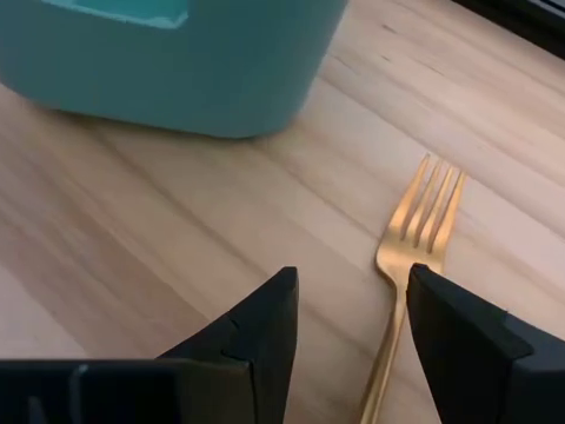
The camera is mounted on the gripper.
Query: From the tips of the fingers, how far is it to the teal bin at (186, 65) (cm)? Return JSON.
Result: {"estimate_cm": 7.8}
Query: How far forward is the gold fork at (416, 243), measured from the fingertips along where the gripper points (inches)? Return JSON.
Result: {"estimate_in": 1.4}
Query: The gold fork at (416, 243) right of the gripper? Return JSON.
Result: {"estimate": true}
